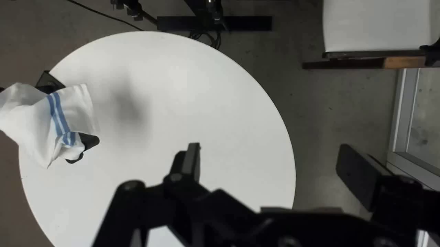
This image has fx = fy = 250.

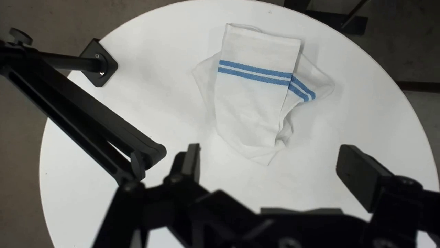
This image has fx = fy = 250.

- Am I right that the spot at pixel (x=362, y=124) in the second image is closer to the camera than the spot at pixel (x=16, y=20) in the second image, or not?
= Yes
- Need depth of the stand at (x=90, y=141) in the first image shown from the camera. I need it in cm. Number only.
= 57.5
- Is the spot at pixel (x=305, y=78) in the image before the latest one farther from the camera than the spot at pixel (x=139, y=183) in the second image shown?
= Yes
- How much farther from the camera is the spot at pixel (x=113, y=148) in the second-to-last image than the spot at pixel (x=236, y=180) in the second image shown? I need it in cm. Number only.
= 24.9
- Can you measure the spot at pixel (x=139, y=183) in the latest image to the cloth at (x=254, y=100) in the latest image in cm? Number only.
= 42.1
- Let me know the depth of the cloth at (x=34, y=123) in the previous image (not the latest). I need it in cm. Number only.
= 51.9
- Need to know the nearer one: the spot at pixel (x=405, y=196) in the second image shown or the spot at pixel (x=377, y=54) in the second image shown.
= spot at pixel (x=405, y=196) in the second image shown
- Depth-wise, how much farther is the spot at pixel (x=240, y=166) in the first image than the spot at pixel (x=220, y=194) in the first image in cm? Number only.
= 65.4
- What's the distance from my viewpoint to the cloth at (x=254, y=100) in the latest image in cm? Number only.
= 51.2
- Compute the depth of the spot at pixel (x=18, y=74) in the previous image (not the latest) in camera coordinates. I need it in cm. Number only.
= 165.1
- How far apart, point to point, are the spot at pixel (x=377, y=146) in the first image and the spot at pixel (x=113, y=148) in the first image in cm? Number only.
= 135.1
